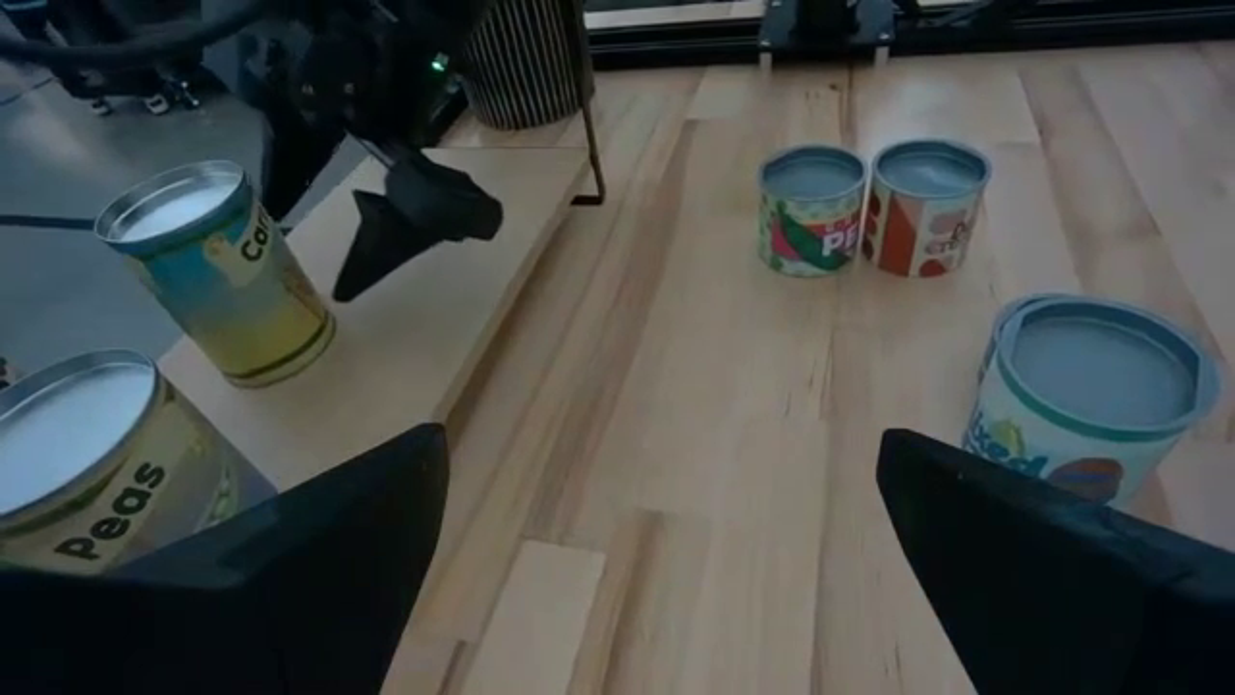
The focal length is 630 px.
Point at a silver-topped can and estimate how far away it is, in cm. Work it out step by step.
Position in the image: (813, 180)
Edge pixels: (810, 275), (814, 146)
Size in pixels = √((814 - 810)² + (275 - 146)²) = 129 px
Physical size ≈ 8.0 cm
Depth = focal length · physical size / size in pixels = 630 · 8.0 / 129 = 39.1 cm
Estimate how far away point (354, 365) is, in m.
0.339
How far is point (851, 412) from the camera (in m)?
0.323
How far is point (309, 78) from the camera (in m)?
0.268
